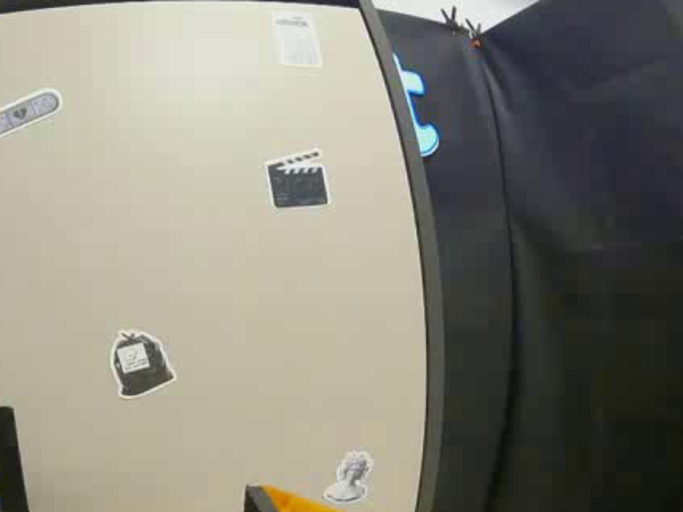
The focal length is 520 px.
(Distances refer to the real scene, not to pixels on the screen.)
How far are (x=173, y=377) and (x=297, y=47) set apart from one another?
30.5 centimetres

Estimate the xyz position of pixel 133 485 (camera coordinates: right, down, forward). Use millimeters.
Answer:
(-128, 181, 303)

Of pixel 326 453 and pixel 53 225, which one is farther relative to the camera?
pixel 326 453

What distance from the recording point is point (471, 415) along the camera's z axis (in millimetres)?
1084

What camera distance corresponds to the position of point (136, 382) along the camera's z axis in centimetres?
31.2

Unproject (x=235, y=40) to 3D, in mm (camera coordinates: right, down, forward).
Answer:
(-69, -193, 376)

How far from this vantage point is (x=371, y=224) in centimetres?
39.4

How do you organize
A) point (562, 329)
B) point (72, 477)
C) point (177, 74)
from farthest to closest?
point (562, 329), point (177, 74), point (72, 477)

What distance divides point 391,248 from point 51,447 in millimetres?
292

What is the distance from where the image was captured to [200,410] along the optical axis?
0.328 meters

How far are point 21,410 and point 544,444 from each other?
1025 millimetres

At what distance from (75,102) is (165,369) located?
8.78 inches

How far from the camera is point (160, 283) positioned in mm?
326

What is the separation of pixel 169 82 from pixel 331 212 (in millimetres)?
159

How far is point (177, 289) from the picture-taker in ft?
1.084

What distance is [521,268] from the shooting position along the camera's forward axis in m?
1.099

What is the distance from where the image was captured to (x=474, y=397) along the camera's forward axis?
1.093m

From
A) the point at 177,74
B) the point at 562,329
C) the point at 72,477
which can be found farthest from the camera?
the point at 562,329

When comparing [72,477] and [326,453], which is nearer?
[72,477]

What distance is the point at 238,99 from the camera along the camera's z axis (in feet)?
1.205

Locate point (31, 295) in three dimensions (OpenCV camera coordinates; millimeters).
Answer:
(-195, 29, 289)

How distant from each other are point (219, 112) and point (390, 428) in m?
0.296

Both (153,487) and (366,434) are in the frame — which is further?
(366,434)
